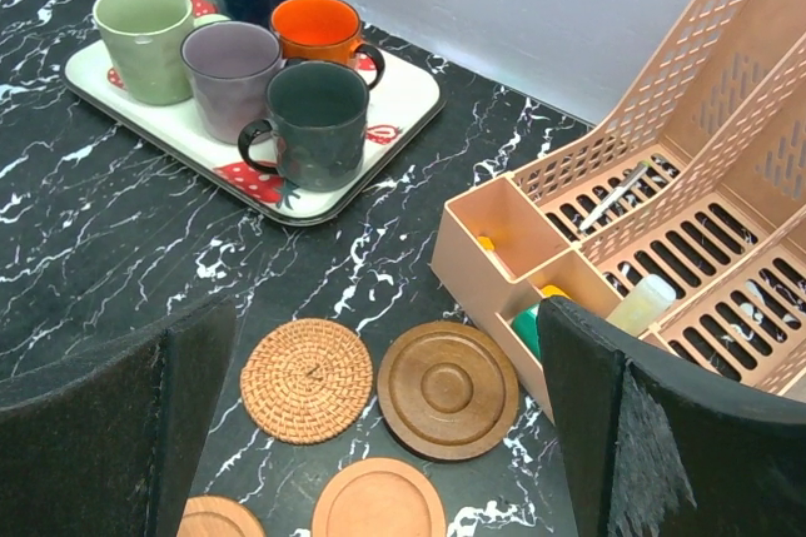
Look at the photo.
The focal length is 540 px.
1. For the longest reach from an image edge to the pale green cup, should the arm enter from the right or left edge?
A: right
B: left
A
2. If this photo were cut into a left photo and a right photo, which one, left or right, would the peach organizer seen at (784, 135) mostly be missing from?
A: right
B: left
B
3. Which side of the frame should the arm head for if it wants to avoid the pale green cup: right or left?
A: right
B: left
A
